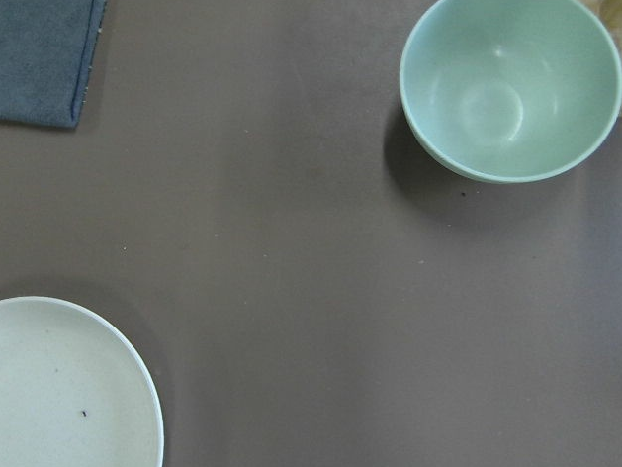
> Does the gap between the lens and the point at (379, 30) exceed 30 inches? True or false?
False
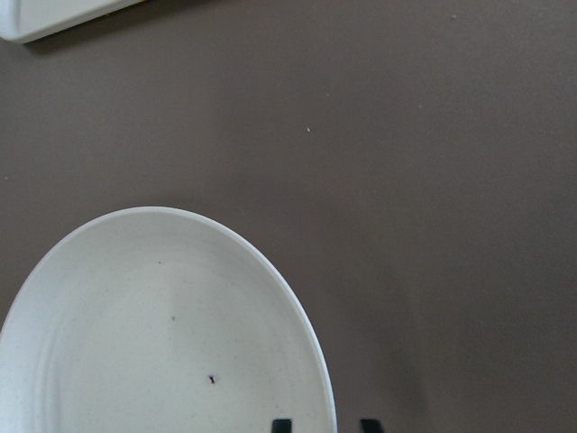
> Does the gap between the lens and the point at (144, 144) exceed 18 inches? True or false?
False
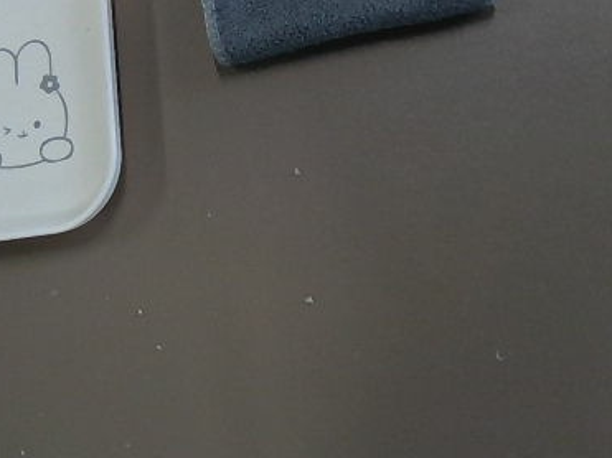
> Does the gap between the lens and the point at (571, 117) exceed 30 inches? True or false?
False
